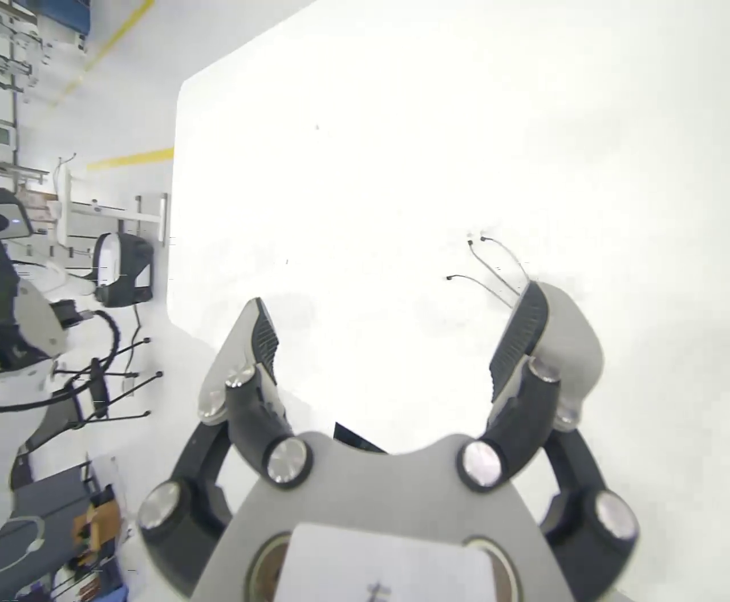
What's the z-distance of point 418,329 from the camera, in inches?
roughly 11.3 in
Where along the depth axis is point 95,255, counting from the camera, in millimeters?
roughly 2287 mm
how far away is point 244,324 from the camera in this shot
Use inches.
roughly 4.0 in
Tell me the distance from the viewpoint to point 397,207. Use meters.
roughly 0.300 m
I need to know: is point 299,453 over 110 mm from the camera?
no
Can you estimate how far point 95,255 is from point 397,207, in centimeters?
roughly 330.1 cm
